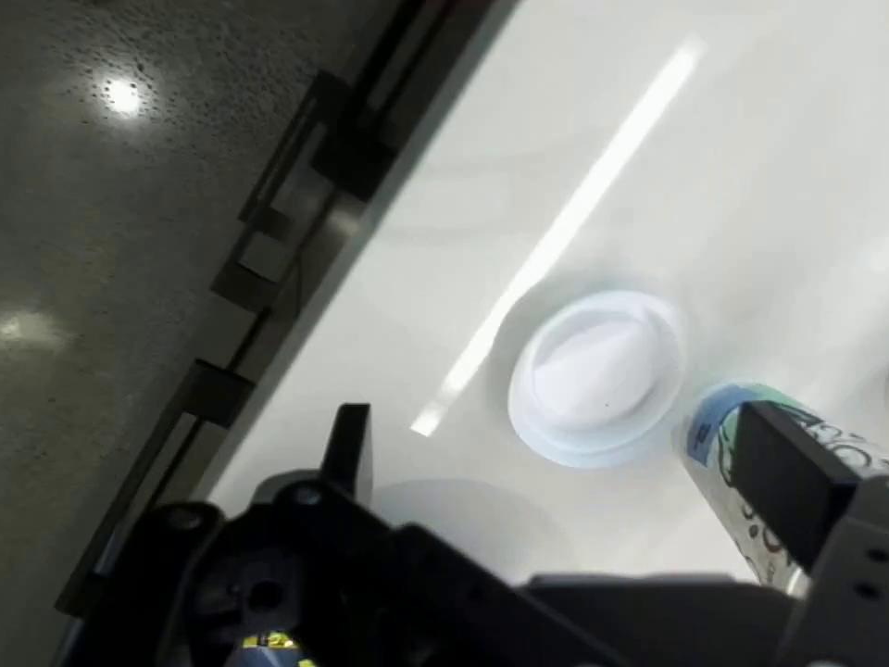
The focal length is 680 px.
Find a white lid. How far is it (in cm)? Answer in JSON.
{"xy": [600, 364], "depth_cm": 33.8}
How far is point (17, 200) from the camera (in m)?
1.067
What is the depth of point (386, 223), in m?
0.291
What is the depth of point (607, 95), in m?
0.284
